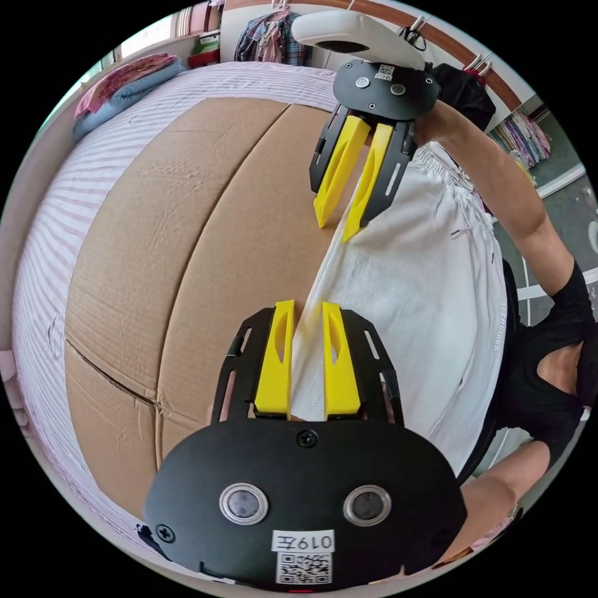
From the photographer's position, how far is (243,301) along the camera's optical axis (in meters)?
0.216

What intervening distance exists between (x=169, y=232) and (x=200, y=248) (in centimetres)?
6.5

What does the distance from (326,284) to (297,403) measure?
0.162 m

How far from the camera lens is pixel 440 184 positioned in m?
0.279

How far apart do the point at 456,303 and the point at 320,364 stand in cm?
27.5

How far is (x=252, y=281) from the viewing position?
0.221m

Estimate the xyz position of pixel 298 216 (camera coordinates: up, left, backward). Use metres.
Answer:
(0.129, 0.004, -0.241)

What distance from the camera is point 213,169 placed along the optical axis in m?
0.228

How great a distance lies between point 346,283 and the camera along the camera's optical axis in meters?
0.236

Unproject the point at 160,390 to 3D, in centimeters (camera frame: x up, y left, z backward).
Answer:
(-12.3, 19.9, -18.2)

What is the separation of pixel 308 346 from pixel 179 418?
0.217 m

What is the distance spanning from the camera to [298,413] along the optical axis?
0.205 metres

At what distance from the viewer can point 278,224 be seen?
236 mm

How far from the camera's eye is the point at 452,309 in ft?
0.812

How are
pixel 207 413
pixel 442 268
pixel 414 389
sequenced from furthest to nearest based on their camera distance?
pixel 442 268
pixel 414 389
pixel 207 413

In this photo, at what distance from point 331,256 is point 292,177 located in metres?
0.157

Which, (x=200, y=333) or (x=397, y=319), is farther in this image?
(x=397, y=319)

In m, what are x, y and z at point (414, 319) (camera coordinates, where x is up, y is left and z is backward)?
(-0.025, -0.184, -0.249)

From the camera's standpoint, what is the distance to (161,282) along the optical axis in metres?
0.199

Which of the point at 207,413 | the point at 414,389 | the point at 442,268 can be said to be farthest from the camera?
the point at 442,268

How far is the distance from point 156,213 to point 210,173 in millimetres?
112

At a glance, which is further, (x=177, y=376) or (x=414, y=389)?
(x=414, y=389)

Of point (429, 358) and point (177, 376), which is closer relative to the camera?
point (177, 376)
